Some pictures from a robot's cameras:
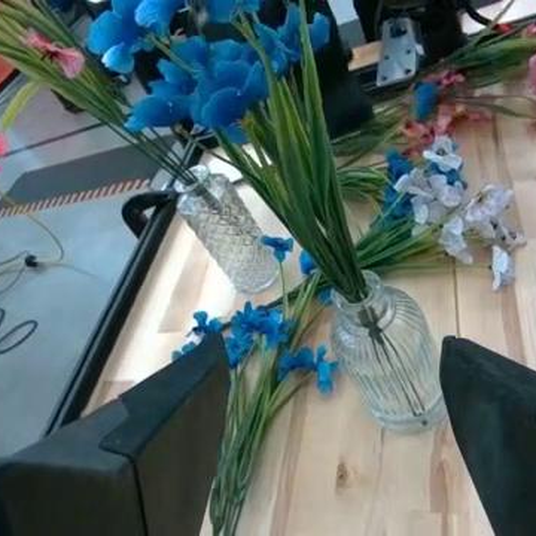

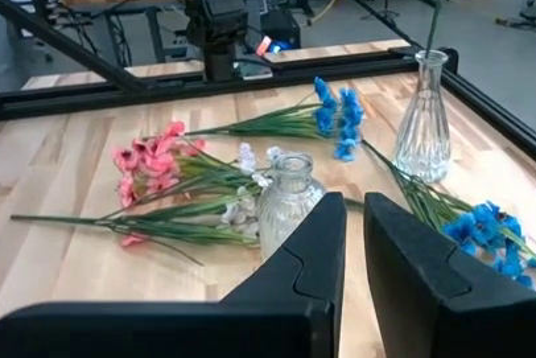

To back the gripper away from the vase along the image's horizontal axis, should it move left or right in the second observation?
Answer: left
